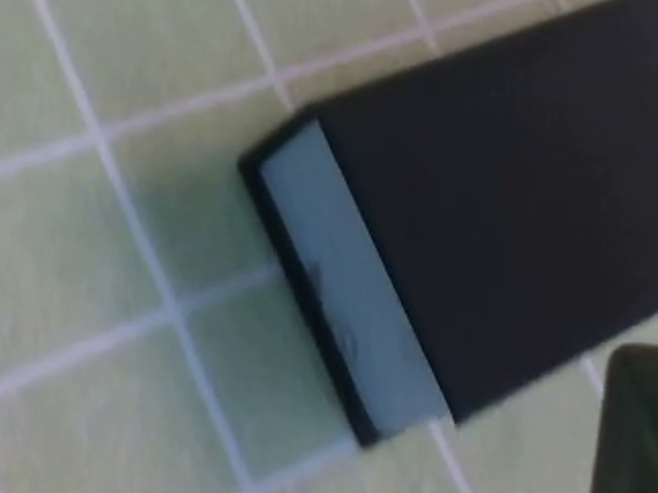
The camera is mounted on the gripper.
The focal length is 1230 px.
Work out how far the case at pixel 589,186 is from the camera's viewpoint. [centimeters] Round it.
Approximately 26 centimeters.

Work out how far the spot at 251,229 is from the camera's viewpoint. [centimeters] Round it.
Approximately 28 centimeters.

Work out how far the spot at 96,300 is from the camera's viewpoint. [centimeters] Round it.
Approximately 25 centimeters.

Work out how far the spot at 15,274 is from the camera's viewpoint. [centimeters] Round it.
Approximately 25 centimeters.

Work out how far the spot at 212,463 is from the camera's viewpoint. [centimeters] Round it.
Approximately 26 centimeters.

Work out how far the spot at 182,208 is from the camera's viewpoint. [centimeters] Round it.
Approximately 27 centimeters.

